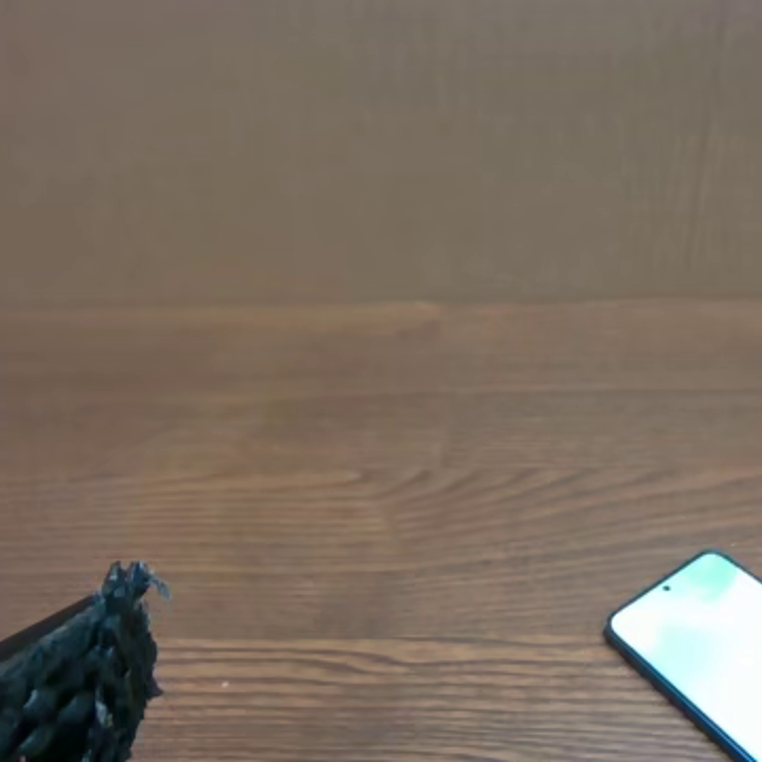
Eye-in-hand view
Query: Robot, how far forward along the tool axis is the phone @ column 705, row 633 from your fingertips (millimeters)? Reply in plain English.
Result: For the fingertips to be even with the phone @ column 705, row 633, the arm must advance 143 mm.
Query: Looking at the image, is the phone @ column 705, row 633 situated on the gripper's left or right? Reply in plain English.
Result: Horizontally, the phone @ column 705, row 633 is offset from the gripper to the right.
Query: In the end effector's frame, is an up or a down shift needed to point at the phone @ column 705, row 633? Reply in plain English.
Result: In the tool frame, the vertical direction toward the phone @ column 705, row 633 is down.
